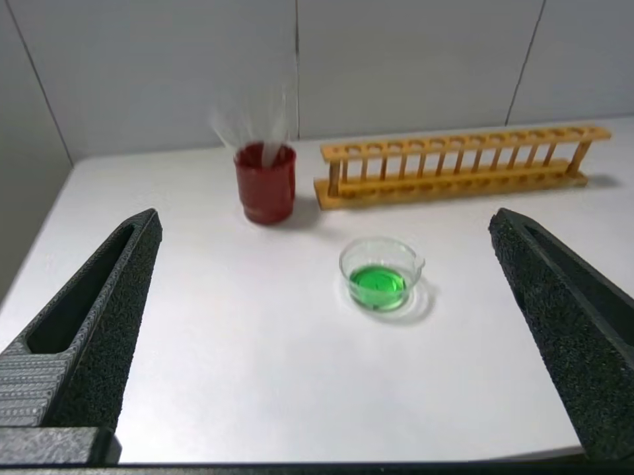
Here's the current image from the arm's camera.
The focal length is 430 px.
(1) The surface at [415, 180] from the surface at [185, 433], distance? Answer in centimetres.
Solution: 44.3
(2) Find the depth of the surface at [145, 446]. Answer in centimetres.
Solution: 34.9
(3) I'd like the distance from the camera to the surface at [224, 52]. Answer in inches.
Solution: 25.9
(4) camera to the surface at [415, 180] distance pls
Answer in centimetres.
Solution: 62.2
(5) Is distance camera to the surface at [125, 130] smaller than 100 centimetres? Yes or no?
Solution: Yes
